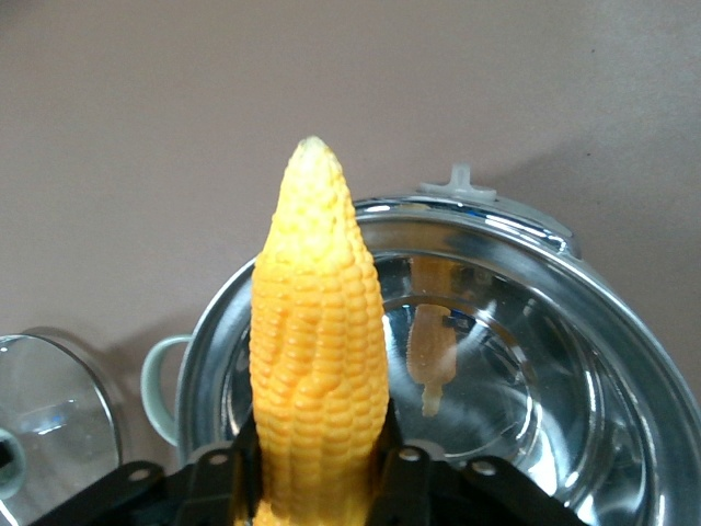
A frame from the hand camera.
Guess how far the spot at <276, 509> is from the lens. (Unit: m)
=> ~0.130 meters
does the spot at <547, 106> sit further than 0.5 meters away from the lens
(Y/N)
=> N
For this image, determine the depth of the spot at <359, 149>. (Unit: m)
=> ~0.323 meters
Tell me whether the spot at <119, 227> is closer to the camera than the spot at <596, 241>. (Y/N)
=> N
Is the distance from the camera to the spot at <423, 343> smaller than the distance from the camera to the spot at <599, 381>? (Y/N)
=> N
